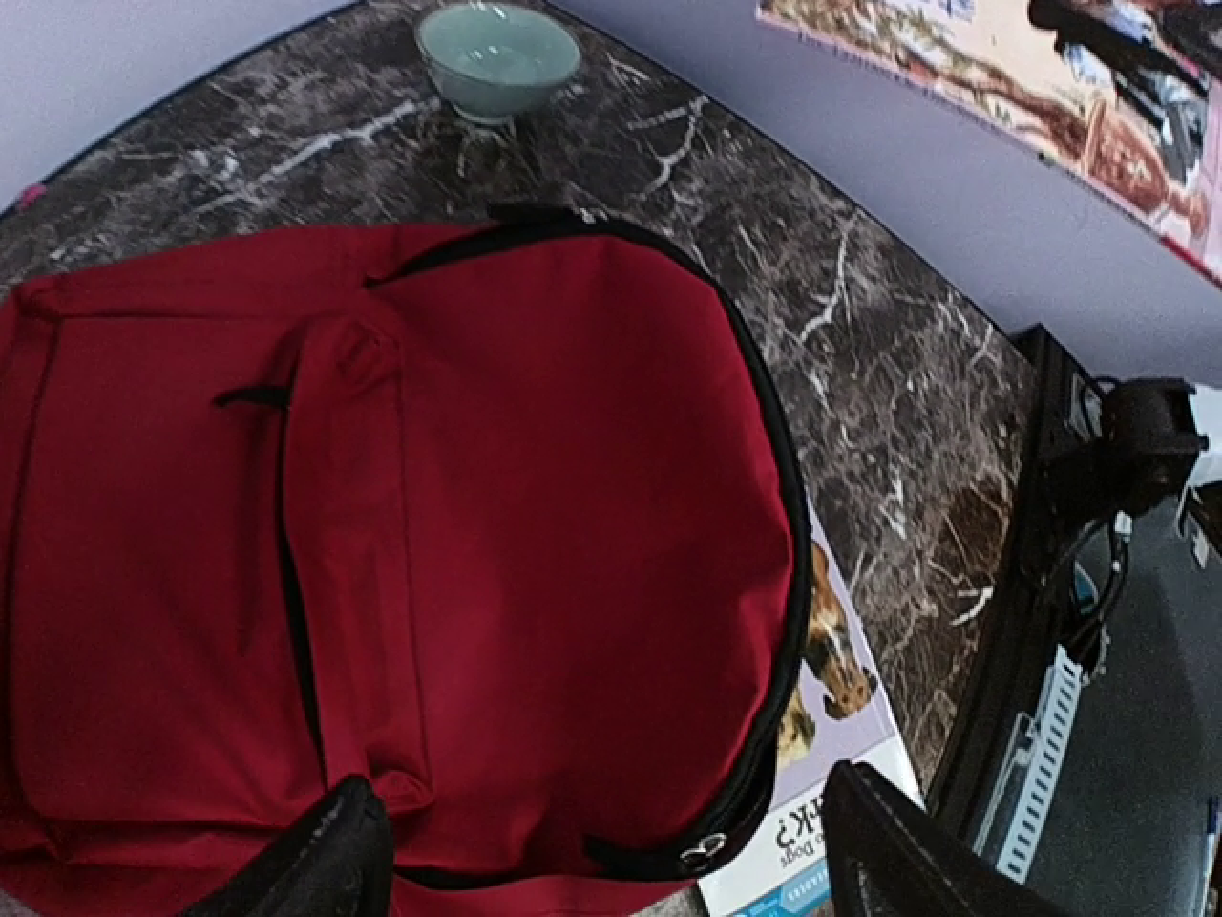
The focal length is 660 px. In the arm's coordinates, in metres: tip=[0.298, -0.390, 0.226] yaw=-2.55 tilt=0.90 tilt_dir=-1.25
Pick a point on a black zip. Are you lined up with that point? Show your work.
Black zip: pixel (711, 841)
Spot straight below the gripper: (472, 771)
Error right in the image ≈ 0.069 m
Error up in the image ≈ -0.023 m
Image right, in the arm's axes = (cos(yaw), sin(yaw)) = (cos(-2.55), sin(-2.55)) = (-0.830, -0.558)
Image up, in the arm's axes = (-sin(yaw), cos(yaw)) = (0.558, -0.830)
Move = error right · image right + error up · image up = 0.069 · (-0.830, -0.558) + (-0.023) · (0.558, -0.830) = (-0.070, -0.019) m
New position = tip + move = (0.298, -0.390) + (-0.070, -0.019) = (0.228, -0.409) m
Distance to move = √((-0.070)² + (-0.019)²) = 0.073 m
Lined up (within 0.02 m)? 0.073 ≥ 0.02, so no
